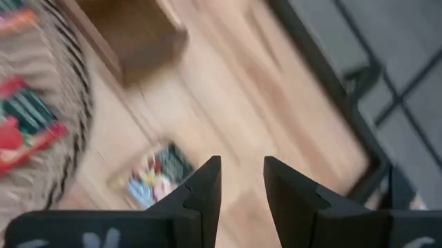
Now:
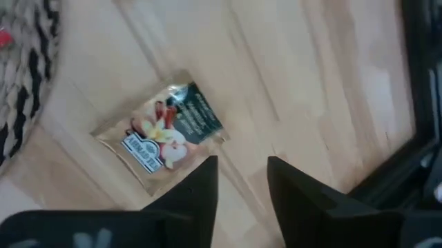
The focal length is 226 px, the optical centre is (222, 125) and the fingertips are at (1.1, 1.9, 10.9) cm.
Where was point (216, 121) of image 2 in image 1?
[191, 167]
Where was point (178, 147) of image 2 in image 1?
[165, 187]
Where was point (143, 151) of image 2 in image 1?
[141, 192]
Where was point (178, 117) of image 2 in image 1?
[164, 166]
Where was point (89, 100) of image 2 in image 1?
[105, 160]
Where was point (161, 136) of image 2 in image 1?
[153, 180]
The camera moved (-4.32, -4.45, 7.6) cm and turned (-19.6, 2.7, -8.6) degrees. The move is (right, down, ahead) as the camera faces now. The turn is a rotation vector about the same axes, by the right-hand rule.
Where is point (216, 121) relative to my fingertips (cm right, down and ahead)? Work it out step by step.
In image 1: (191, 167)
Lens distortion: small
Corrected for the turn = (191, 167) rotated by (19.6, -2.7, 8.6) degrees = (180, 83)
Disparity in y = 83 - 121 = -38 px
Pixels from centre = 83 - 125 = -42 px
Depth = (focal length · move down - pixels from centre · move ahead) / disparity = (226 · (-4.45) - (-42) · 7.6) / (-38) = (-1005.7 - (-319.2)) / (-38) = -686.5 / (-38) = 18.1 cm
Right of the camera = (x - centre x) · depth / focal length = (216 - 222) · 18.1 / 226 = -0.5 cm
Down from the camera = (y - centre y) · depth / focal length = (121 - 125) · 18.1 / 226 = -0.3 cm
From the fingertips = (right, down, depth) - fingertips = (-0.5, -0.3, 18.1) - (1.1, 1.9, 10.9) = (-1.6, -2.2, 7.2) cm
Between the fingers? no
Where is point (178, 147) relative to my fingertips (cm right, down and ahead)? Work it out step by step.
In image 1: (165, 187)
Lens distortion: small
Corrected for the turn = (165, 187) rotated by (19.6, -2.7, 8.6) degrees = (152, 99)
Disparity in y = 99 - 147 = -48 px
Pixels from centre = 99 - 125 = -26 px
Depth = (focal length · move down - pixels from centre · move ahead) / disparity = (226 · (-4.45) - (-26) · 7.6) / (-48) = (-1005.7 - (-197.6)) / (-48) = -808.1 / (-48) = 16.8 cm
Right of the camera = (x - centre x) · depth / focal length = (178 - 222) · 16.8 / 226 = -3.3 cm
Down from the camera = (y - centre y) · depth / focal length = (147 - 125) · 16.8 / 226 = 1.6 cm
From the fingertips = (right, down, depth) - fingertips = (-3.3, 1.6, 16.8) - (1.1, 1.9, 10.9) = (-4.4, -0.3, 5.9) cm
Between the fingers? no
